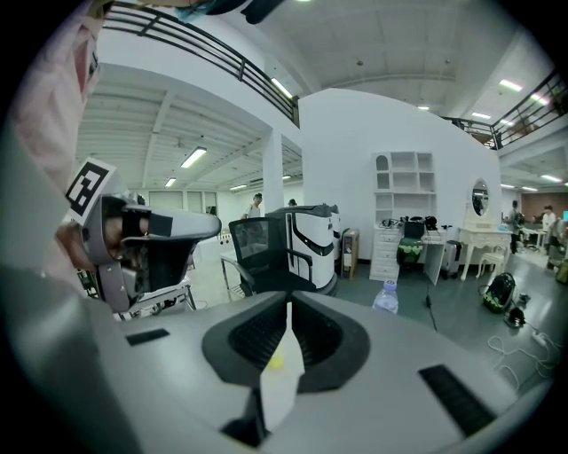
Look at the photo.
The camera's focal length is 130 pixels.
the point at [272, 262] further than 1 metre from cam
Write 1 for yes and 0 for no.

1

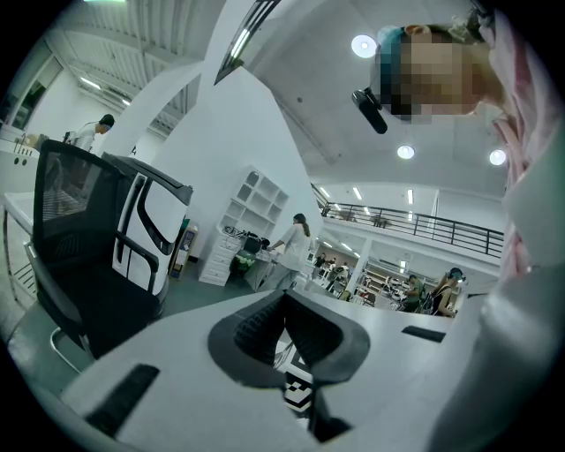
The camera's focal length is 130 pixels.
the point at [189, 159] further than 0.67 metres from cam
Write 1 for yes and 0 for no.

1

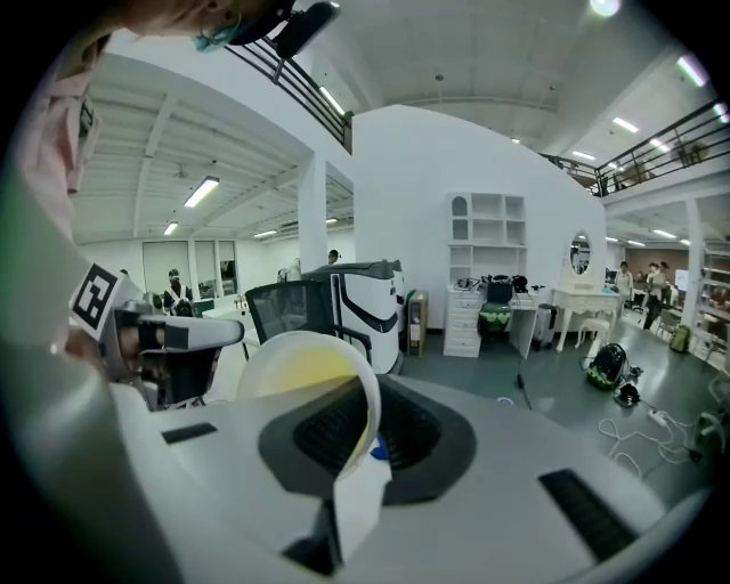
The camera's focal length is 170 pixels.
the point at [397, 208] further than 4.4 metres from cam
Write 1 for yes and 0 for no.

0

